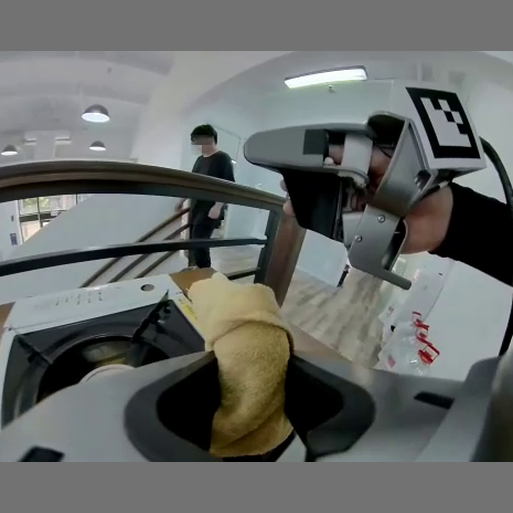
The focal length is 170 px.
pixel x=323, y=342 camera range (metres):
1.35
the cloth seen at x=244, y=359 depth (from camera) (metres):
0.07
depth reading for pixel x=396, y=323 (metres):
1.29
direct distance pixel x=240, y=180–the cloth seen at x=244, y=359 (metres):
4.13
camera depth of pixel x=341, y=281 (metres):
2.82
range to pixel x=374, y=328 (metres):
1.69
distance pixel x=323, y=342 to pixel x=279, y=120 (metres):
4.07
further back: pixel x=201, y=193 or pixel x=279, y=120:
pixel x=279, y=120
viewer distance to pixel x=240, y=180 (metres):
3.75
